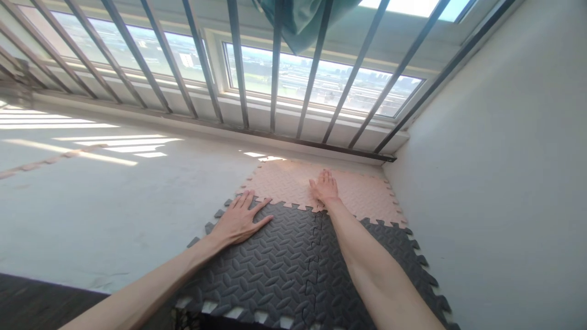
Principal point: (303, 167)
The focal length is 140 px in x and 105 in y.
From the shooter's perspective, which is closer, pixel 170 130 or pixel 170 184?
pixel 170 184

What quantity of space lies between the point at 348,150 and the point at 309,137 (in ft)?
0.643

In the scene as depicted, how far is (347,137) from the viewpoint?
0.643 m

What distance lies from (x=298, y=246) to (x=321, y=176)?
312 mm

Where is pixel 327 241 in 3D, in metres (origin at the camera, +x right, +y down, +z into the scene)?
(0.066, 0.266, 0.385)

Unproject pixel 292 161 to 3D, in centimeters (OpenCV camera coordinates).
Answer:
(-5.0, -3.6, 67.4)

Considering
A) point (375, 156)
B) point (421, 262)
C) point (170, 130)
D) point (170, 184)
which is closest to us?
point (421, 262)

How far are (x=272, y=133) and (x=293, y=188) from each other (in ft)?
1.138

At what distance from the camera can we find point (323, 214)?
457 mm

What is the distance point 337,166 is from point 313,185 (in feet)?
0.745

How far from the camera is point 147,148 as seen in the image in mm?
609

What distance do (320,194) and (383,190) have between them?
0.998 feet

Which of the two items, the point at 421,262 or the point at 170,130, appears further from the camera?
the point at 170,130

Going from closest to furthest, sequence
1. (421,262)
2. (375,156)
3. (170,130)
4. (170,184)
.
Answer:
(421,262)
(170,184)
(375,156)
(170,130)

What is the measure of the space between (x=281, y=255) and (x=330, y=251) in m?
0.125

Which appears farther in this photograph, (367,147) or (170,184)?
(367,147)

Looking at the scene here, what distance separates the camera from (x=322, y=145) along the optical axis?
0.649m

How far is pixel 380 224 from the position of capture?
0.454 metres

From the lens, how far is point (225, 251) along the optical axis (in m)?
0.336

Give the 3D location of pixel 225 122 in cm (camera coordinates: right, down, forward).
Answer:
(-35.9, -27.7, 65.9)

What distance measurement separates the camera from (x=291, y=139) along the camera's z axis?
66.8 cm

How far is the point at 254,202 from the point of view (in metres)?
0.454

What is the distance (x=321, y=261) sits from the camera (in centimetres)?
34.1
